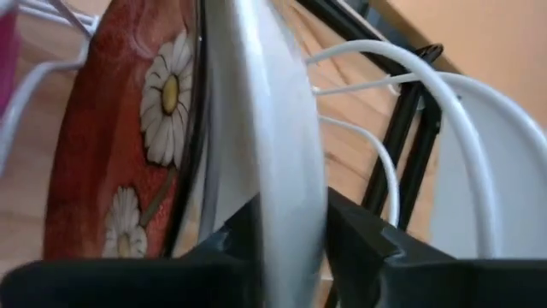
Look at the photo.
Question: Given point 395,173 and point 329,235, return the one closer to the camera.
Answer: point 329,235

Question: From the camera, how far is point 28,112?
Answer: 224 mm

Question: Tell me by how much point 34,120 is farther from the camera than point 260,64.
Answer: 156 mm

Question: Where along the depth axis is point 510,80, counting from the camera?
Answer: 556 mm

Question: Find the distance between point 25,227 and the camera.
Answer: 222 mm

